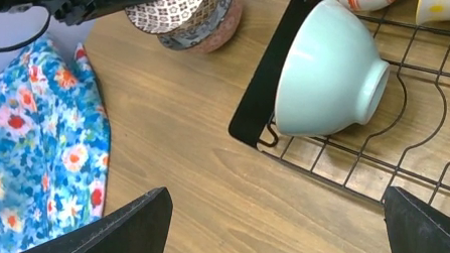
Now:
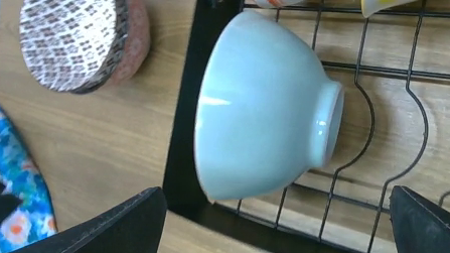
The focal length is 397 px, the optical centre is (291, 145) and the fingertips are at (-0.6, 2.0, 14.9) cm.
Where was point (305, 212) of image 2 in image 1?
[336, 165]
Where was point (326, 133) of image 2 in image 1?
[370, 97]
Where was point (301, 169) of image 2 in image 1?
[347, 119]
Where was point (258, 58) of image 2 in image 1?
[336, 31]
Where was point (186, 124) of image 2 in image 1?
[263, 80]
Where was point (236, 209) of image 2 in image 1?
[279, 157]
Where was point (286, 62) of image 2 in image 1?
[355, 38]
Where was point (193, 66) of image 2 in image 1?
[278, 41]
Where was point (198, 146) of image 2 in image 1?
[282, 82]
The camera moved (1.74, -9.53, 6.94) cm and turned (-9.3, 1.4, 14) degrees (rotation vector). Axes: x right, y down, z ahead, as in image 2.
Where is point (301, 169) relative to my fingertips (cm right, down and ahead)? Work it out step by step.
Match in image 1: (347, 119)
Lens distortion: small
Corrected for the turn = (347, 119) rotated by (9.3, -1.4, -14) degrees = (322, 42)
Disparity in y = 42 − 169 = -127 px
Pixels from centre = 42 − 145 = -103 px
Depth = (focal length × move down − pixels from centre × move ahead) / disparity = (397 × (-9.53) − (-103) × 6.94) / (-127) = (-3783.41 − (-714.82)) / (-127) = -3068.59 / (-127) = 24.2 cm
Right of the camera = (x − centre x) × depth / focal length = (301 − 291) × 24.2 / 397 = 0.6 cm
Down from the camera = (y − centre y) × depth / focal length = (169 − 145) × 24.2 / 397 = 1.5 cm
From the fingertips = (right, down, depth) − fingertips = (0.6, 1.5, 24.2) − (-0.6, 2.0, 14.9) = (1.2, -0.5, 9.3) cm
Between the fingers? no
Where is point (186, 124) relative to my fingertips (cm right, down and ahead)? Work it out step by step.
Match in image 1: (263, 80)
Lens distortion: small
Corrected for the turn = (263, 80) rotated by (9.3, -1.4, -14) degrees = (228, 22)
Disparity in y = 22 − 124 = -102 px
Pixels from centre = 22 − 145 = -123 px
Depth = (focal length × move down − pixels from centre × move ahead) / disparity = (397 × (-9.53) − (-123) × 6.94) / (-102) = (-3783.41 − (-853.62)) / (-102) = -2929.79 / (-102) = 28.7 cm
Right of the camera = (x − centre x) × depth / focal length = (186 − 291) × 28.7 / 397 = -7.6 cm
Down from the camera = (y − centre y) × depth / focal length = (124 − 145) × 28.7 / 397 = -1.5 cm
From the fingertips = (right, down, depth) − fingertips = (-7.6, -1.5, 28.7) − (-0.6, 2.0, 14.9) = (-7.0, -3.5, 13.8) cm
Between the fingers? no
